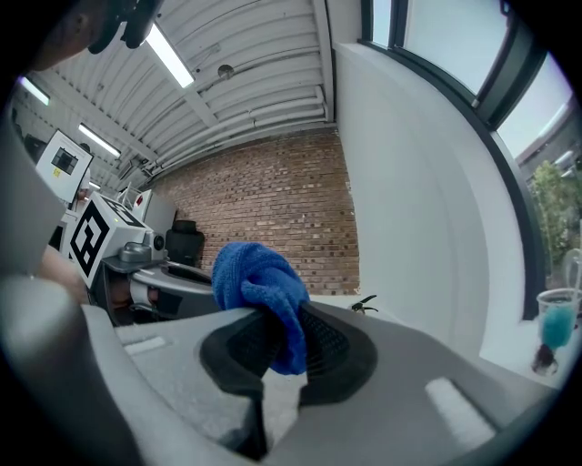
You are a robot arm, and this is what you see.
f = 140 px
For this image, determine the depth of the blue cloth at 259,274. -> 100 mm
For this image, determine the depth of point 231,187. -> 1737 mm
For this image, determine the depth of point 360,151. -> 905 mm
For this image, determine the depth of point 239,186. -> 1707 mm
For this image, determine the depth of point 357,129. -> 863 mm
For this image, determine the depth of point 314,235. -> 1332 mm
